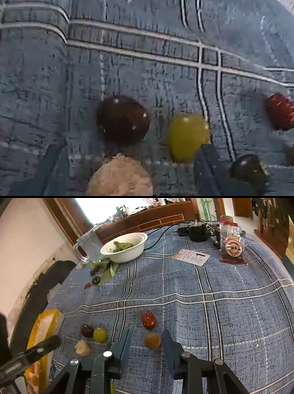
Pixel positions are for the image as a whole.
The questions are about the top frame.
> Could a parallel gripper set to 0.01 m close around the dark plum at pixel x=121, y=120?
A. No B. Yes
A
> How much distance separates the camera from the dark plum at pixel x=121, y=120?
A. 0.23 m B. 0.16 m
B
